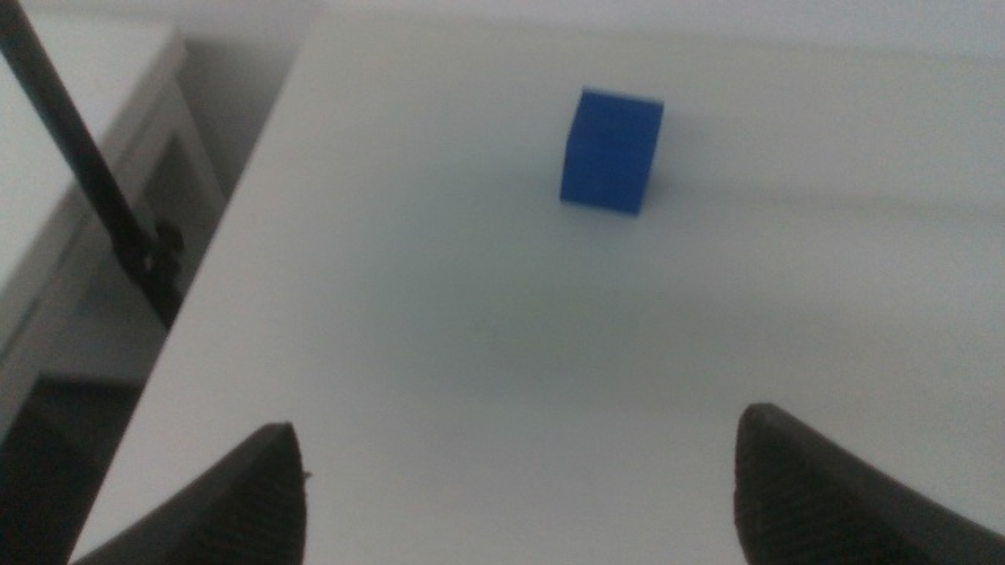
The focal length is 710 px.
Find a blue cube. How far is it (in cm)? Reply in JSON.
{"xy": [611, 149], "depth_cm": 37.5}
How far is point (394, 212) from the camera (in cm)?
41.4
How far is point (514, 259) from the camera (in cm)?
39.4
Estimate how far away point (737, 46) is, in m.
0.531
